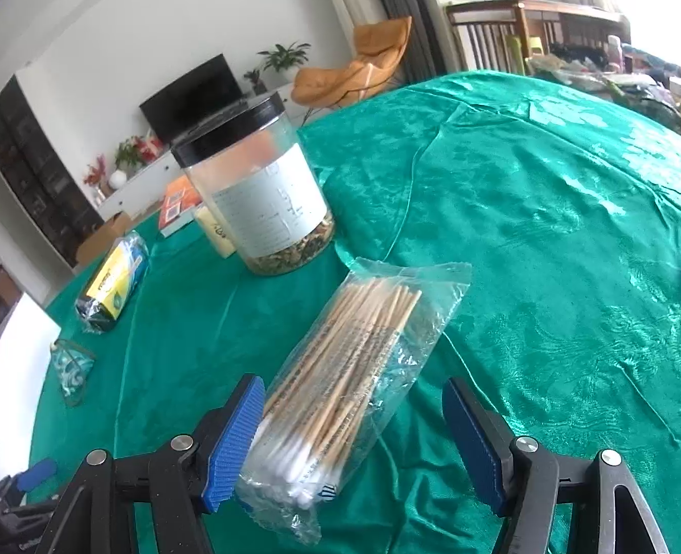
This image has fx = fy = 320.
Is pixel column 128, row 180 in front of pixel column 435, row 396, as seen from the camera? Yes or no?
no
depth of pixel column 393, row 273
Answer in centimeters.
19.2
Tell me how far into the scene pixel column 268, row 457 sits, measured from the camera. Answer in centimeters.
11.9
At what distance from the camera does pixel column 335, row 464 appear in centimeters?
11.7
